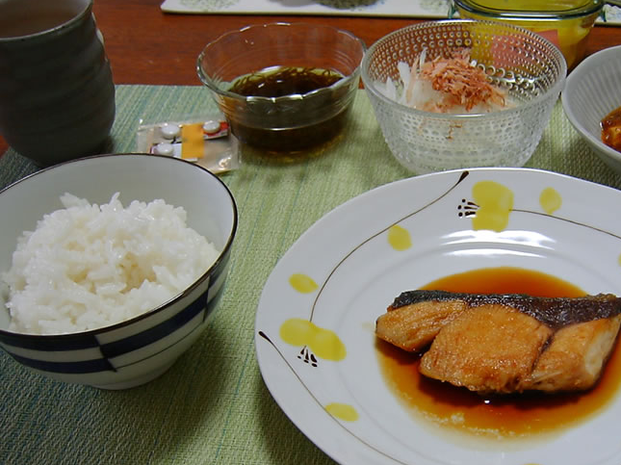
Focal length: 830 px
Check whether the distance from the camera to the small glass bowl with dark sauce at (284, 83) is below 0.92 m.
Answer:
Yes.
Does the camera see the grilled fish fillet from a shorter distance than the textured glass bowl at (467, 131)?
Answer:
Yes.
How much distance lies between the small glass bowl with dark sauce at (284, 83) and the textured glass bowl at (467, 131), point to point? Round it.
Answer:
~0.13 m.
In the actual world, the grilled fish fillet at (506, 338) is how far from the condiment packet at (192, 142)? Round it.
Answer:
~0.25 m.
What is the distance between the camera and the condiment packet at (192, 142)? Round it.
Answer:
~0.50 m.
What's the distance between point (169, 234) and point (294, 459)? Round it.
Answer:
~0.12 m.
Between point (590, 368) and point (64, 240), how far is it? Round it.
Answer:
~0.23 m.
